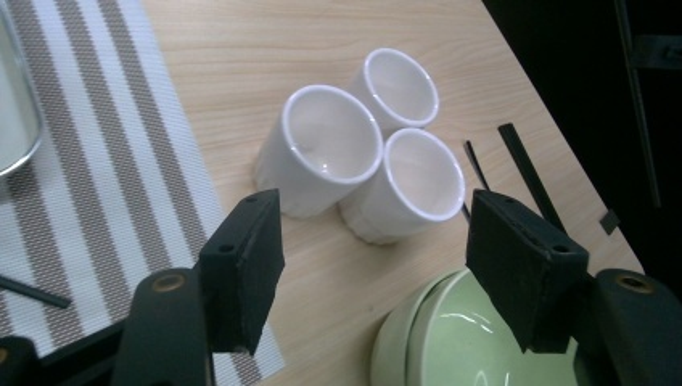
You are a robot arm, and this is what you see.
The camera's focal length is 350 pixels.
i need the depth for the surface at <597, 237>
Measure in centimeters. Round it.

about 42 cm

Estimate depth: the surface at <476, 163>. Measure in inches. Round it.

about 14 in

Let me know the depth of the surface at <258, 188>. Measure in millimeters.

about 235 mm

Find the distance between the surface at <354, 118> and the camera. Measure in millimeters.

about 217 mm

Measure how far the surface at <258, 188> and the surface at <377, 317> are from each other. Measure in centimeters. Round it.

about 12 cm

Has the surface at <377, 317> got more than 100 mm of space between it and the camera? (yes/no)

yes

